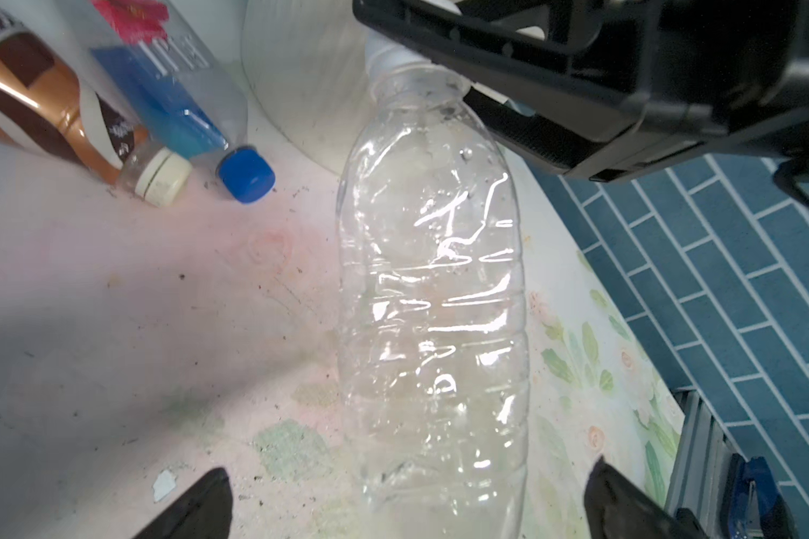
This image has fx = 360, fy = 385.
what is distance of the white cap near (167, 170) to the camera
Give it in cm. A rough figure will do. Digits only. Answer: 21
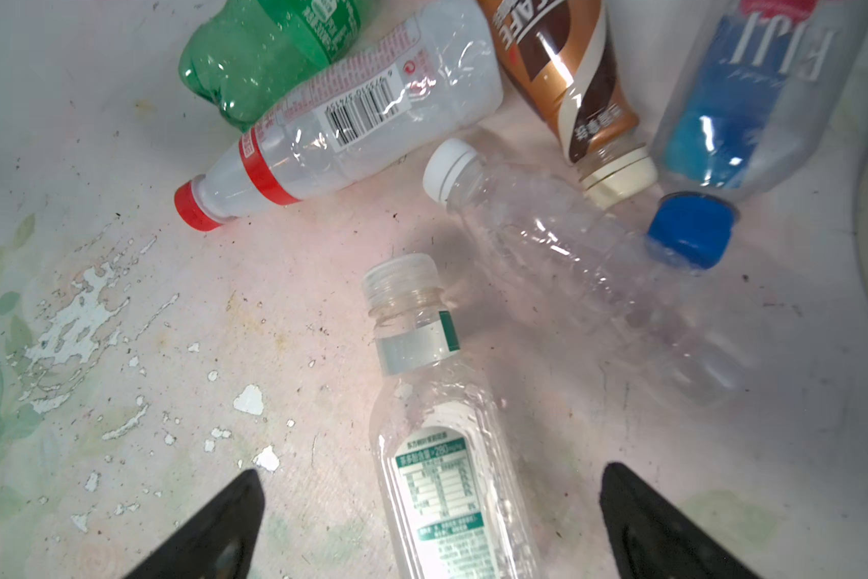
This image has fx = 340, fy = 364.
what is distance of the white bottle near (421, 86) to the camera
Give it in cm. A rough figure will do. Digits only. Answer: 16
